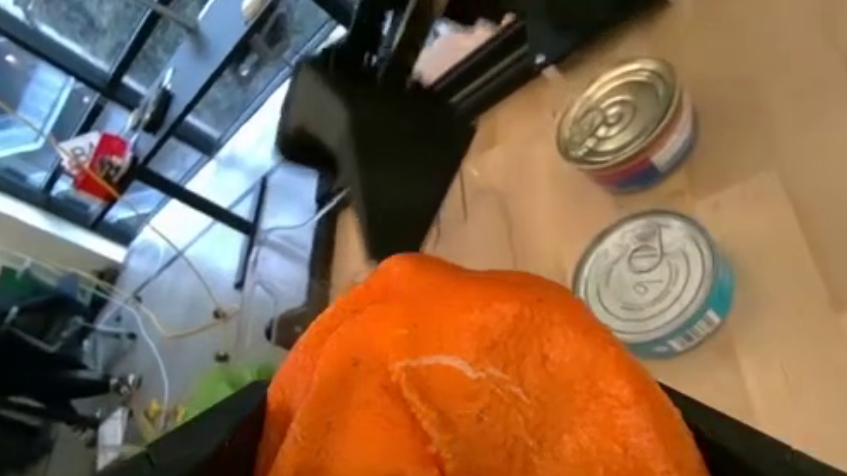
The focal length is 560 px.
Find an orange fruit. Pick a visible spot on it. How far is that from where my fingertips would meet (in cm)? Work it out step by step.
Where the fingertips would meet: pixel (434, 407), depth ≈ 11.0 cm
Orange fruit: pixel (482, 432), depth ≈ 7.1 cm
Ahead = object depth - fingertip depth = 7.1 - 11.0 = -3.9 cm
Right of the fingertips ≈ 0.3 cm
Down from the fingertips ≈ -0.3 cm
Straight-line distance = sqrt(ahead^2 + right^2 + down^2) = sqrt((-3.9)^2 + 0.3^2 + (-0.3)^2) = 3.9 cm
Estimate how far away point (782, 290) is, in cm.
33.5
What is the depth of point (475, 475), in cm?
6.9
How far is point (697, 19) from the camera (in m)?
0.47
